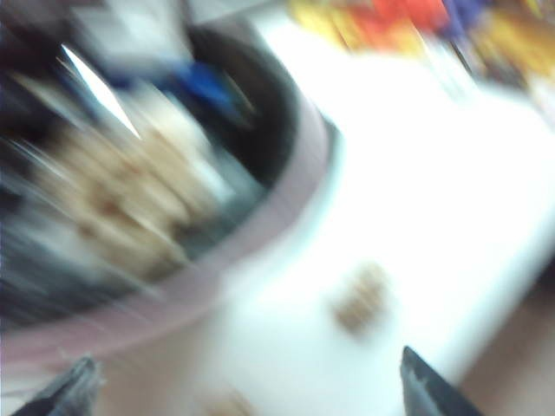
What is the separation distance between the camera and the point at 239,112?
238 millimetres

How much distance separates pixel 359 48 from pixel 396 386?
546 millimetres

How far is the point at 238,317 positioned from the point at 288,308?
0.176 ft

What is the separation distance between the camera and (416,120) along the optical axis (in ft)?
2.02

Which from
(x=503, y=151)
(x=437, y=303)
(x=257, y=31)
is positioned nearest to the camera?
(x=437, y=303)

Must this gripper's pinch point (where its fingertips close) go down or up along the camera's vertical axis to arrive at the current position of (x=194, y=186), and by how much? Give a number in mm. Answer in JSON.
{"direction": "up", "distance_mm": 49}

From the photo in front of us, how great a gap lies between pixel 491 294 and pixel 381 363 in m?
0.17

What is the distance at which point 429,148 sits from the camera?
0.59 meters

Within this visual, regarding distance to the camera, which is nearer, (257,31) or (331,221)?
(331,221)

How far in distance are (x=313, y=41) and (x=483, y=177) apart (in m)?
0.36

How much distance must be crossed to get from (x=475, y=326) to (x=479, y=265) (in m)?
0.08

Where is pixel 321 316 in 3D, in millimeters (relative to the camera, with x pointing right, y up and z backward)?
(39, -115, -418)

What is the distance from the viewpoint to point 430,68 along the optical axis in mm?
683

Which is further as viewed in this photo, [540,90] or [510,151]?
[540,90]

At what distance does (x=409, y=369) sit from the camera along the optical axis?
0.09m

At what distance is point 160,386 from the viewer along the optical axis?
356mm

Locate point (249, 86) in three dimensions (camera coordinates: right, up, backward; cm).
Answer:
(-2.1, 7.4, -23.6)

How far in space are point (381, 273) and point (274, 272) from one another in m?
0.13

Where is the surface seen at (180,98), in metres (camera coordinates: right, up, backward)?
(-0.063, 0.067, -0.239)

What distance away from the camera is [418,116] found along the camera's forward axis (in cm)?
62.2

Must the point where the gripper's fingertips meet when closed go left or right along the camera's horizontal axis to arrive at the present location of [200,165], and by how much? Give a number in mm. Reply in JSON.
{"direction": "left", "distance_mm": 36}

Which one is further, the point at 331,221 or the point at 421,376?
the point at 331,221

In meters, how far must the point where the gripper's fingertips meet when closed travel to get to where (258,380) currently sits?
0.31

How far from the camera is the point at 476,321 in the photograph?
450mm

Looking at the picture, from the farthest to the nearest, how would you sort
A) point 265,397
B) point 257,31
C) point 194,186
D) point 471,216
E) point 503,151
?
point 257,31
point 503,151
point 471,216
point 265,397
point 194,186

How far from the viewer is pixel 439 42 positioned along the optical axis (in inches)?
28.23

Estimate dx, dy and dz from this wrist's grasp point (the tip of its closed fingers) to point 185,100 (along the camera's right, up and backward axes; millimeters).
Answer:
(-51, 104, -145)
